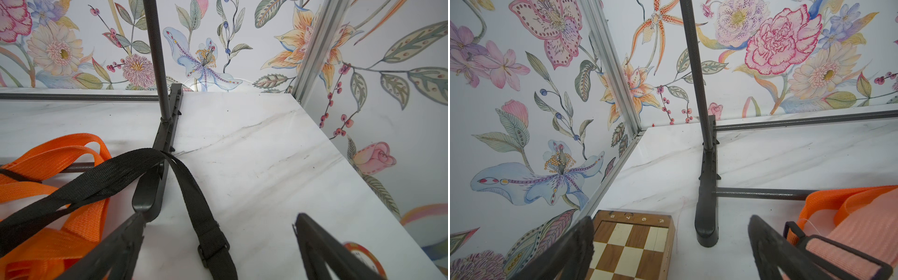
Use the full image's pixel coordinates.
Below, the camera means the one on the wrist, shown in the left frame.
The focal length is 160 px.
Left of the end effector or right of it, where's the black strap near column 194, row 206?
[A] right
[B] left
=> [B]
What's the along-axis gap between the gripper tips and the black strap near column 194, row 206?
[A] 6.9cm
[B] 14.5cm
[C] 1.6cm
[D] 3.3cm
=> [A]
